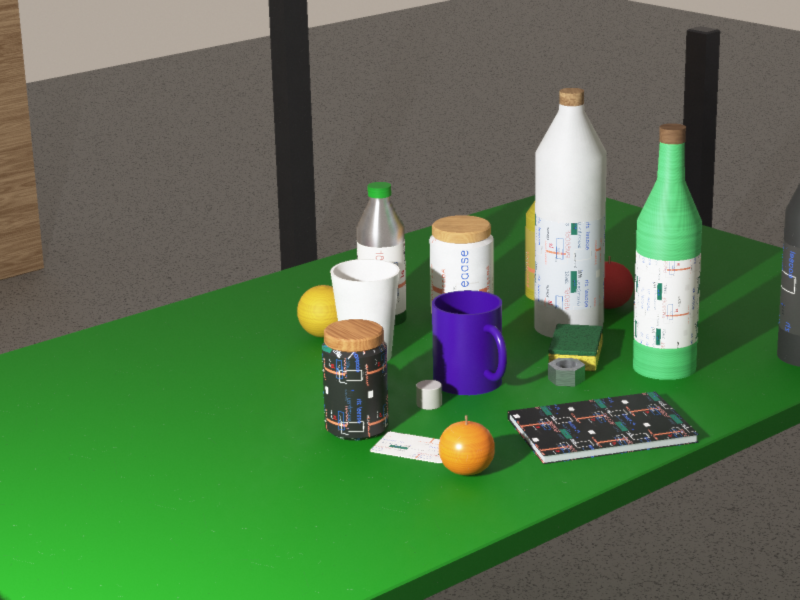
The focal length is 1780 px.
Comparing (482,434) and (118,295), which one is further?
(118,295)

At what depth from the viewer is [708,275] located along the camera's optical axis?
97.03 inches

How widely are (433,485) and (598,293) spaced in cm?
47.5

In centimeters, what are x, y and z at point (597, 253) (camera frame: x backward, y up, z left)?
(-222.8, 5.8, -24.7)

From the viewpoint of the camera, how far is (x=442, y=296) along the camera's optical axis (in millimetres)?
2126

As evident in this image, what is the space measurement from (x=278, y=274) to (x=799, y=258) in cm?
75.4

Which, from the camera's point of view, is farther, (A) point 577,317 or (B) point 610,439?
(A) point 577,317

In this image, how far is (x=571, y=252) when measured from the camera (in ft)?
7.262

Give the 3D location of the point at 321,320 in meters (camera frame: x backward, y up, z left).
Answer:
(-2.241, -0.026, 0.099)

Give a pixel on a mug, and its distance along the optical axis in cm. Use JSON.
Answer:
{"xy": [468, 342], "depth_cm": 207.4}

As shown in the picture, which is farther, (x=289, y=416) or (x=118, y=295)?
(x=118, y=295)

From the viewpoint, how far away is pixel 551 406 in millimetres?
2037

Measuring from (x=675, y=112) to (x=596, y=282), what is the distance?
3.973 meters

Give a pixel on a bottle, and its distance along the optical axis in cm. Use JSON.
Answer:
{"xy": [569, 219], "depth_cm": 219.8}

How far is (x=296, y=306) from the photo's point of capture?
93.90 inches

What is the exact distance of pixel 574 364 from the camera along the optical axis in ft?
7.004

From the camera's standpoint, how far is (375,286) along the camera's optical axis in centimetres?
214.0

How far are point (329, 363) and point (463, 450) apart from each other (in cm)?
19.2

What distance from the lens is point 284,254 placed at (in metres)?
4.276
